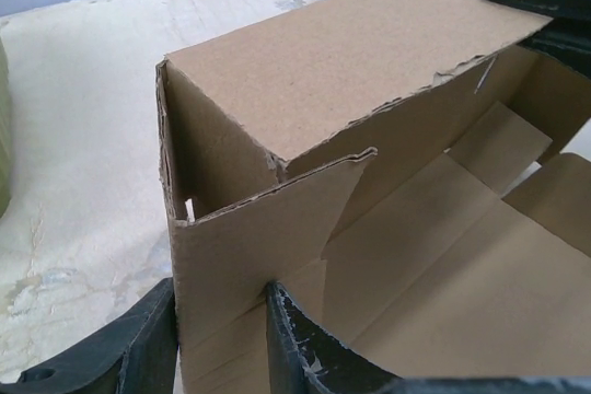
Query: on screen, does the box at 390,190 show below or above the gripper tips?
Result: Above
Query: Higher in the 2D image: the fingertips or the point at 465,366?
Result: The fingertips
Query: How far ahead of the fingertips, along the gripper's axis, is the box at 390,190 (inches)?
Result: 6.4 in
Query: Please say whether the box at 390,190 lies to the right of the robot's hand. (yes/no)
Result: Yes
